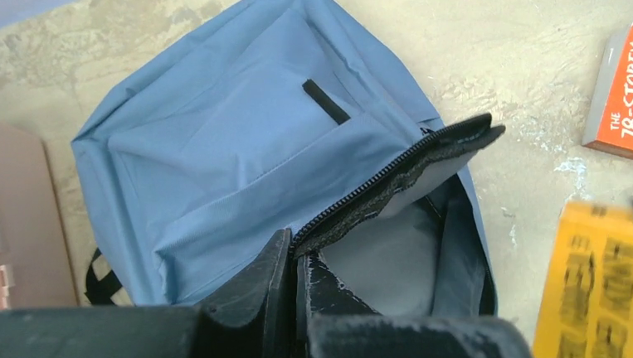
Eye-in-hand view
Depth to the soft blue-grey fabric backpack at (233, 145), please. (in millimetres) About 348 millimetres.
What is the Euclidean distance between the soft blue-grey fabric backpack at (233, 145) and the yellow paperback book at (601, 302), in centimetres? About 29.4 centimetres.
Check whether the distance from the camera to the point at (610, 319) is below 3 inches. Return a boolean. False
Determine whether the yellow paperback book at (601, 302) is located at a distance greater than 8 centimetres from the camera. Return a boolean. True
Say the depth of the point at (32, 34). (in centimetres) About 47.9 centimetres.
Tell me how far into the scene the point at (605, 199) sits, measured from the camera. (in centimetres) About 38.1 centimetres.
